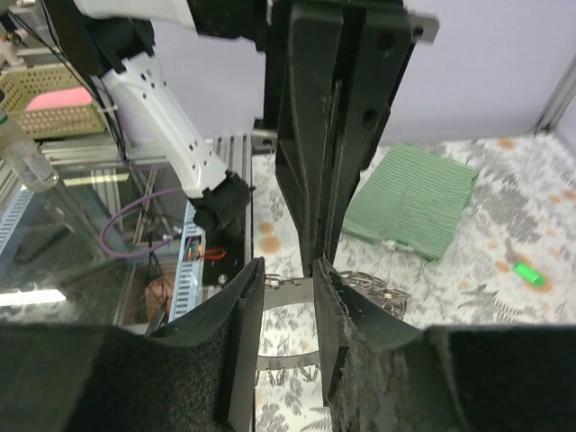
[request] From the green striped cloth at (414,202), how far is the small green key at (530,273)?
A) 4.7 in
B) 8.8 in
[reply] B
[request] Work out how far the green striped cloth at (414,202) is from the camera's viewpoint.
A) 6.6 in
B) 26.5 in
C) 13.3 in
D) 53.1 in
[reply] B
[request] What's nearer the camera in this picture, the surface at (407,110) or the small green key at (530,273)?
A) the surface at (407,110)
B) the small green key at (530,273)
[reply] B
[request] Give the depth of the surface at (463,319) relative to the camera.
A) 21.1 in
B) 37.4 in
[reply] A
[request] How do the surface at (58,301) and the surface at (191,91) compare, which is closer to the camera?
A) the surface at (58,301)
B) the surface at (191,91)
[reply] A
